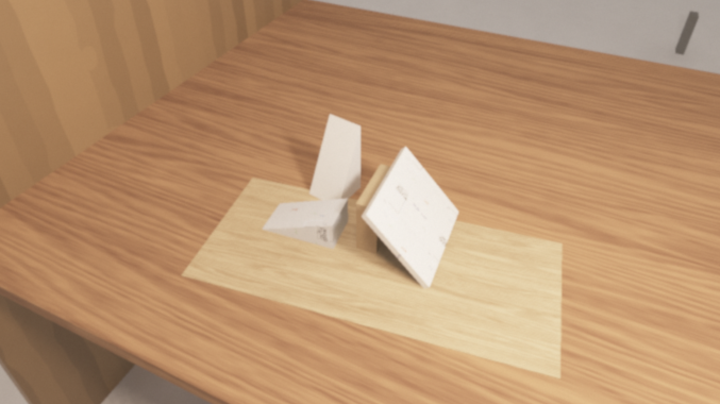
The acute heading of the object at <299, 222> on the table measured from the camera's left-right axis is 20°.
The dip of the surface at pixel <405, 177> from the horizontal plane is 47°.
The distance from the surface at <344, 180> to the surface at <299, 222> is 10.7 cm.
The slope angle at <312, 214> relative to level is 22°.
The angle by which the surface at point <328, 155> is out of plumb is 26°.
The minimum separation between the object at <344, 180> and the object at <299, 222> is 2.4 cm.
